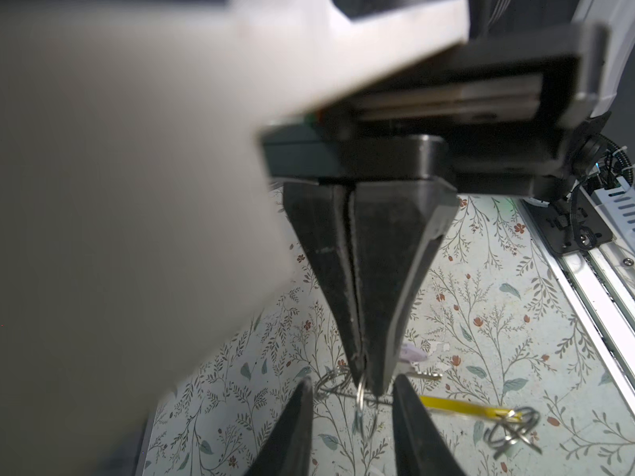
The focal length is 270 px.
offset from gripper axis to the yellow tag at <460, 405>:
right 14 cm, down 23 cm
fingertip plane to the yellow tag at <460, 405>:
14 cm
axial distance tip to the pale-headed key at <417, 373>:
19 cm
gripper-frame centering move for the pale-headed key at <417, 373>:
right 9 cm, down 23 cm
